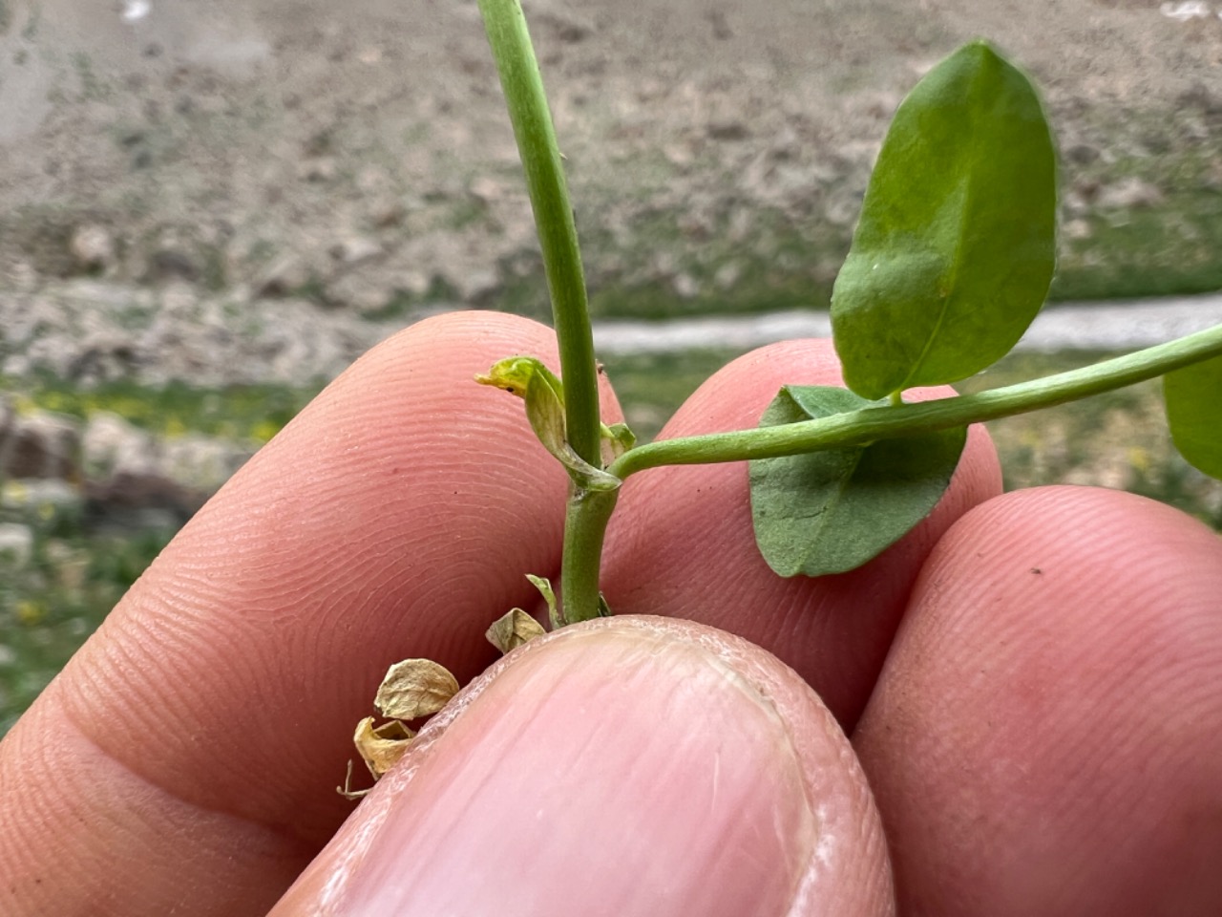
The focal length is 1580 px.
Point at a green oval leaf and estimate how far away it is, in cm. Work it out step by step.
Location: (950, 230)
Opposite edges: (898, 389), (1003, 59)
Span in the image = √((1003 - 898)² + (389 - 59)²) = 346 px
Physical span ≈ 1.5 cm
Depth = focal length · physical span / span in the image = 1580 · 1.5 / 346 = 6.8 cm
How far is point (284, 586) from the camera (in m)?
0.089
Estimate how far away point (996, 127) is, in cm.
6.6
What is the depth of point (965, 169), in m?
0.067
